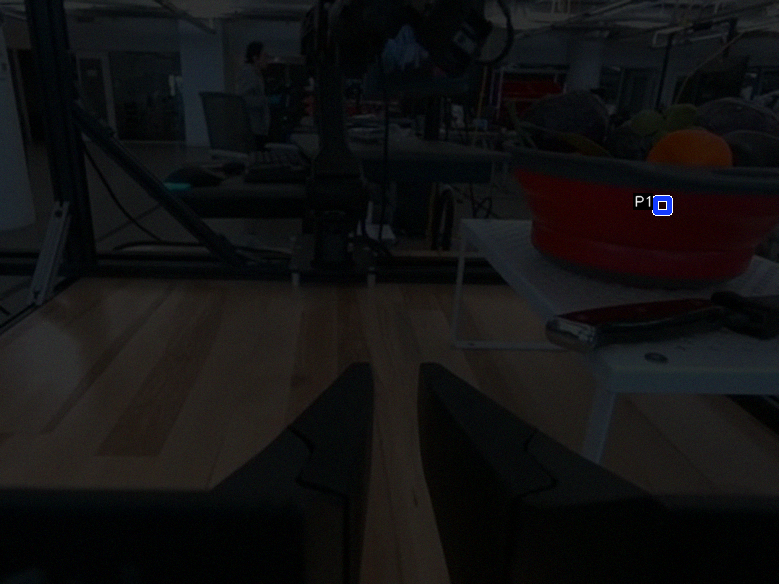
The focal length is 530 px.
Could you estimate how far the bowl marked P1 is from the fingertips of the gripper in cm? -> 25.4 cm.
